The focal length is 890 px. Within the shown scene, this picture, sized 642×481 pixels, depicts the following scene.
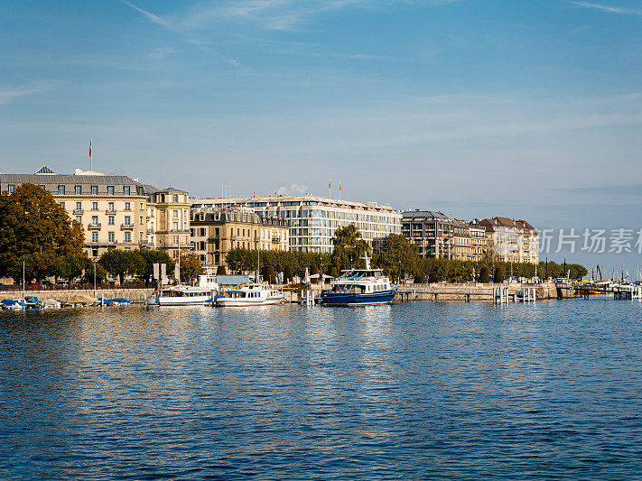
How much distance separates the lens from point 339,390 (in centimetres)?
4862

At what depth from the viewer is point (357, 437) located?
120 feet

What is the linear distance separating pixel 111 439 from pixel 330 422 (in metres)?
9.51

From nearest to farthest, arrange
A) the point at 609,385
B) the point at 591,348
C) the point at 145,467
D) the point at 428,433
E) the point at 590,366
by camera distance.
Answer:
the point at 145,467
the point at 428,433
the point at 609,385
the point at 590,366
the point at 591,348

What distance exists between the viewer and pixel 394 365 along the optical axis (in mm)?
60437

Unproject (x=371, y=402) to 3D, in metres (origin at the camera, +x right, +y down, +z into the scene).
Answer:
(2.53, 8.13, 44.59)

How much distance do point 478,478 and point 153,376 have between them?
28.1 m

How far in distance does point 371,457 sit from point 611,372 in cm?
2891

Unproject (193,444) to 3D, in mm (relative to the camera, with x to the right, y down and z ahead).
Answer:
(-5034, 8073, 35353)

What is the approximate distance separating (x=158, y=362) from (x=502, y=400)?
25.9 meters

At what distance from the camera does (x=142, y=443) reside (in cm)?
3541

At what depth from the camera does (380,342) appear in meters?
78.4

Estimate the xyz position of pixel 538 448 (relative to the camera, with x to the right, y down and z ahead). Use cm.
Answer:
(844, 809, 3448)

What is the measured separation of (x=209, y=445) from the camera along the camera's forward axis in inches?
1387

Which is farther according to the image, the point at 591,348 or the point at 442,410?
the point at 591,348

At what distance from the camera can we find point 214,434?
122 feet

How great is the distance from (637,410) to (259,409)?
59.2ft

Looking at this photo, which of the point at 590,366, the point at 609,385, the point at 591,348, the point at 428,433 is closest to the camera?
the point at 428,433

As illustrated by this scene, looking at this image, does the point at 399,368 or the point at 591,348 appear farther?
the point at 591,348

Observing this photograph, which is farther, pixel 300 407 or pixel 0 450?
pixel 300 407

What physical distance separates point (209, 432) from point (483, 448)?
11.4 meters

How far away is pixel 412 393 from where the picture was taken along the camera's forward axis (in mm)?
47812

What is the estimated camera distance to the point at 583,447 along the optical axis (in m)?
34.8
